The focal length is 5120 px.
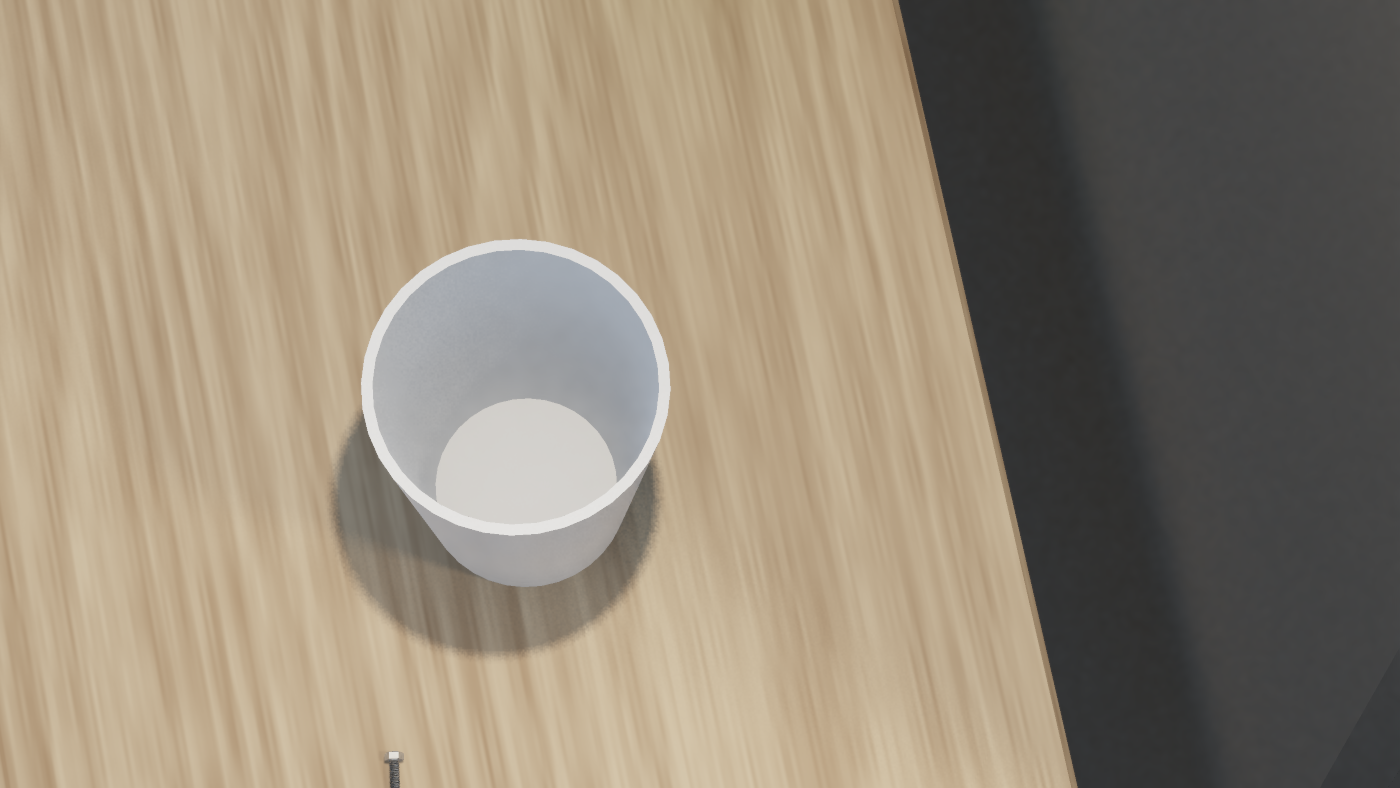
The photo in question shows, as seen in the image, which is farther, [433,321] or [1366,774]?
[433,321]

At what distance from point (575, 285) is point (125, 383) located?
0.16m

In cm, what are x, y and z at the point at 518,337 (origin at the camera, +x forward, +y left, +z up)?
(142.3, 5.0, 1.6)

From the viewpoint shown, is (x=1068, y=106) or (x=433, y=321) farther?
(x=1068, y=106)

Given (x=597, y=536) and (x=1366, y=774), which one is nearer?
(x=1366, y=774)

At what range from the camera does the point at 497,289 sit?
1392 mm

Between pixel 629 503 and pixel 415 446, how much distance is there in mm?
64

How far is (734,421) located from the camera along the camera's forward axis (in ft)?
4.80

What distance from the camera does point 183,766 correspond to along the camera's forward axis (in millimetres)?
1435

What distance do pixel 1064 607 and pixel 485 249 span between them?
40.3cm

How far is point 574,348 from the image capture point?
1.42 m

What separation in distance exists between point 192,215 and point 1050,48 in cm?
25.4

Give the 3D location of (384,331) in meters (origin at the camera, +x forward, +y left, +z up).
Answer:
(1.364, 0.084, 0.017)

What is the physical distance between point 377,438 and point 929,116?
0.51m

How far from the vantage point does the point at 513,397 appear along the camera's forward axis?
1460mm

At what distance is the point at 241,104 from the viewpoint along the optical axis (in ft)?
4.89

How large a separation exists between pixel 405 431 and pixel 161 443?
9.1 centimetres

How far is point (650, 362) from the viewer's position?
1371 millimetres

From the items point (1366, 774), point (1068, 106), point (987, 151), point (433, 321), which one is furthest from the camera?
point (987, 151)

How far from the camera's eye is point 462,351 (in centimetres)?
142.0

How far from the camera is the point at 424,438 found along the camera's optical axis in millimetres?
1433

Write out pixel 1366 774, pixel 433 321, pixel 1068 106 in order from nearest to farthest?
pixel 1366 774 → pixel 433 321 → pixel 1068 106

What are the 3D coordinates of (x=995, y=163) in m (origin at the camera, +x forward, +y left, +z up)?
(1.671, -0.096, 0.075)
